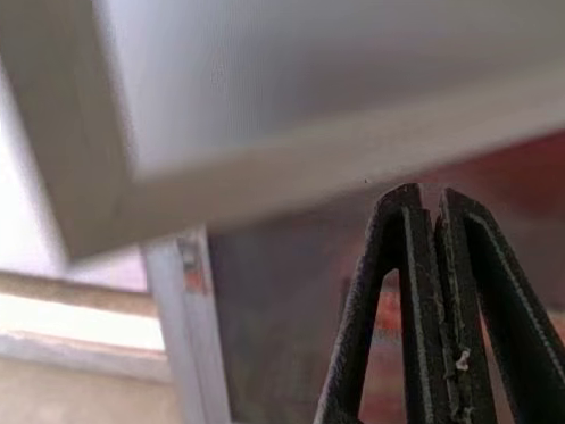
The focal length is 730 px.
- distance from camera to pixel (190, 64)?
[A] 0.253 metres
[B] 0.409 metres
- [A]
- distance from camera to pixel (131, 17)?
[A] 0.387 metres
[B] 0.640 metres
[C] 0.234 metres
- [C]
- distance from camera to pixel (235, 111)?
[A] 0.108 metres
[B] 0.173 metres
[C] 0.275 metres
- [C]
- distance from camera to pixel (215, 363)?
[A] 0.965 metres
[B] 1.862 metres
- [A]
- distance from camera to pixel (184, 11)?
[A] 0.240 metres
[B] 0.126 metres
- [A]
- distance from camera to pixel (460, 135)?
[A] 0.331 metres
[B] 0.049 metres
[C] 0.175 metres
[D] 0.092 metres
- [A]
